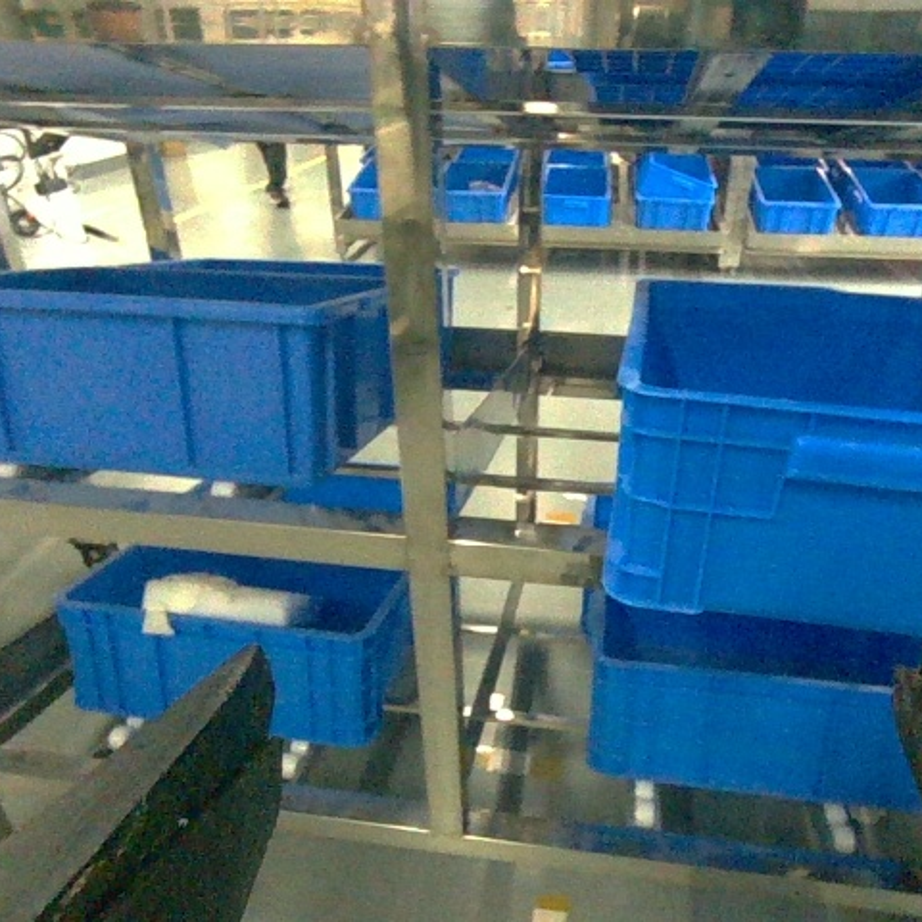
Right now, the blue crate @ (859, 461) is sixteen inches from the gripper tips.
